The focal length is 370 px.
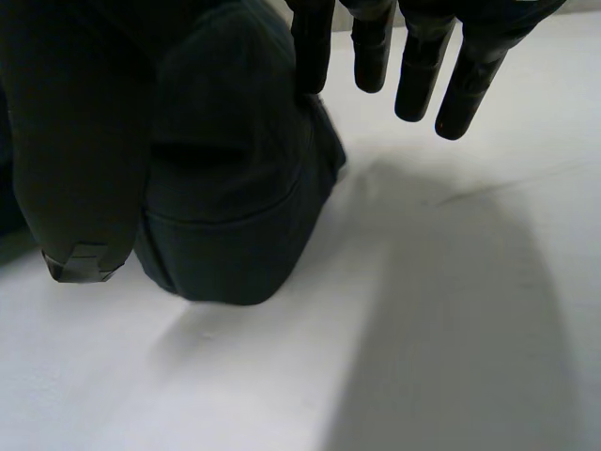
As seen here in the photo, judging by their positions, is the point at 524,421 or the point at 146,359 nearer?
the point at 524,421

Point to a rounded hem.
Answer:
(236, 197)

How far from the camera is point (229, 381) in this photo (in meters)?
0.12

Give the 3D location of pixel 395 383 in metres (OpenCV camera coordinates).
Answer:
(0.029, 0.048, 0.109)

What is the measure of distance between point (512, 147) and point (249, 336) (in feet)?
0.60

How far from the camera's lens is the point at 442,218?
0.17 m

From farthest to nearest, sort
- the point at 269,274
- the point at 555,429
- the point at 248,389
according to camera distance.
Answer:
1. the point at 269,274
2. the point at 248,389
3. the point at 555,429

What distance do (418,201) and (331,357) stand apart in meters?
0.10

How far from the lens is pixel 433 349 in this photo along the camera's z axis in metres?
0.12

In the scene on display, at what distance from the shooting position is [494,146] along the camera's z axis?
0.21 m

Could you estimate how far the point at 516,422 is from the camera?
0.10 metres

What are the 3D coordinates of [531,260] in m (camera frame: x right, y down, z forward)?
(0.089, 0.014, 0.139)

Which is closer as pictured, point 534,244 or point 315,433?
point 315,433

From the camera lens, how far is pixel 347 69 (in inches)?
15.51

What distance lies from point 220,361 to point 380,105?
0.24 m

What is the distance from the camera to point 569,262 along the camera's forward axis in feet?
0.44

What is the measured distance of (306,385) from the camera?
0.11 m
